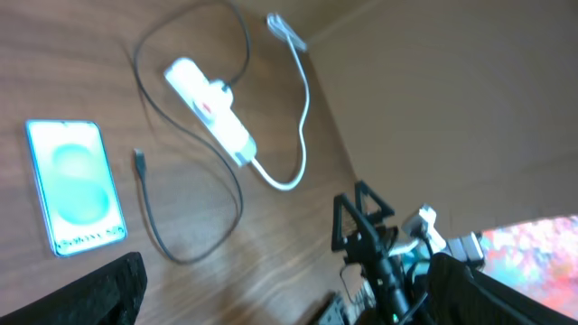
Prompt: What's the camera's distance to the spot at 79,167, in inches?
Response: It's 12.7 in away.

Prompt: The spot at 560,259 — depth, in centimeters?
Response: It's roughly 178.1 cm from the lens.

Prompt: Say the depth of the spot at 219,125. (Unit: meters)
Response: It's about 0.507 m away.

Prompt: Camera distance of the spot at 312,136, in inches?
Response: The camera is 33.2 in from the spot at 312,136.

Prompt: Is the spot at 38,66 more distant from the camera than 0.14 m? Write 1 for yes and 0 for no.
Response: 1

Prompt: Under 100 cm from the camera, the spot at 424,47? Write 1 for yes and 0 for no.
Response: 1

